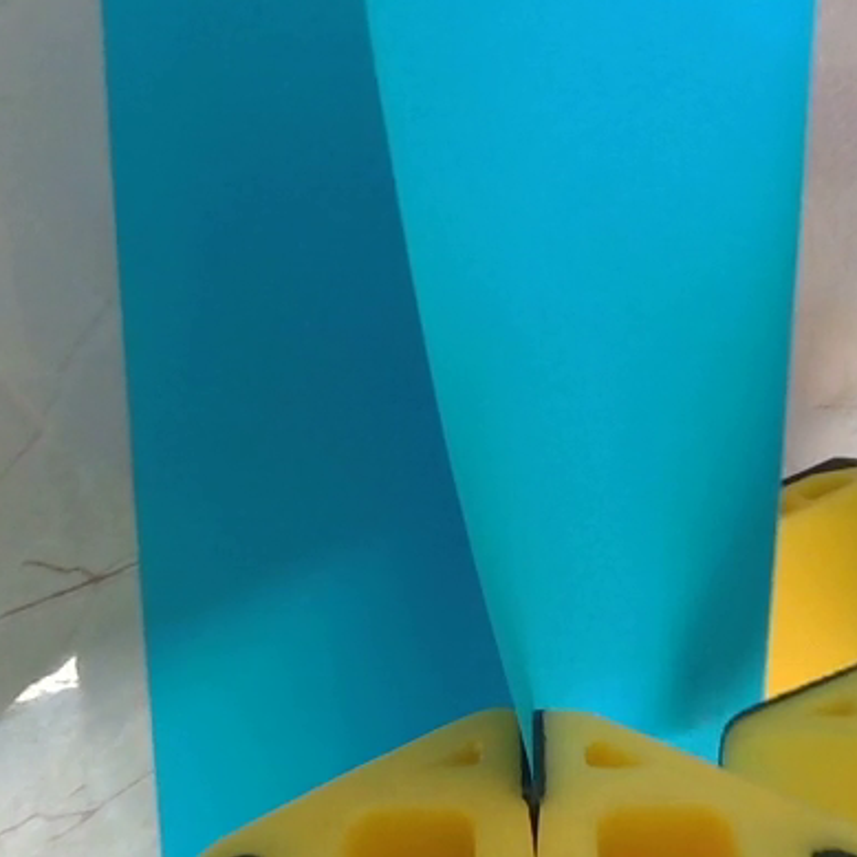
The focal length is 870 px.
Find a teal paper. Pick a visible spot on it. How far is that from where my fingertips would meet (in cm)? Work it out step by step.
Where the fingertips would meet: at (534, 759), depth ~ 9.3 cm
Teal paper: at (316, 633), depth ~ 11.2 cm
Forward = object depth - fingertip depth = 11.2 - 9.3 = 1.9 cm
Right of the fingertips ~ -2.8 cm
Down from the fingertips ~ -0.9 cm
Straight-line distance = sqrt(forward**2 + right**2 + down**2) = sqrt(1.9**2 + (-2.8)**2 + (-0.9)**2) = 3.5 cm
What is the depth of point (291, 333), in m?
0.099
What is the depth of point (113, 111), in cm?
8.2
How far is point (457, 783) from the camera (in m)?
0.073
